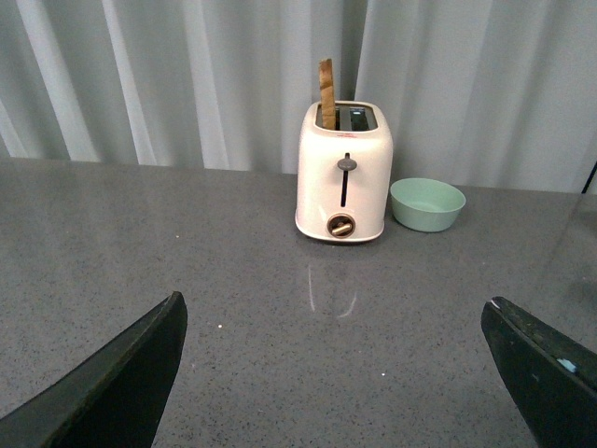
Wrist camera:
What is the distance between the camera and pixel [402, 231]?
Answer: 59.9 centimetres
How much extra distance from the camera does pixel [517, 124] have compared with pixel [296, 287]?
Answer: 20.7 centimetres
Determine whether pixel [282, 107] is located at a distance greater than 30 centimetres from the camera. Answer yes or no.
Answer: yes
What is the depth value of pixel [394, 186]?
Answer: 63.7 centimetres
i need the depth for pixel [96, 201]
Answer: 67.8 centimetres
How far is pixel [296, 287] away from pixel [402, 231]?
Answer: 22.0 centimetres
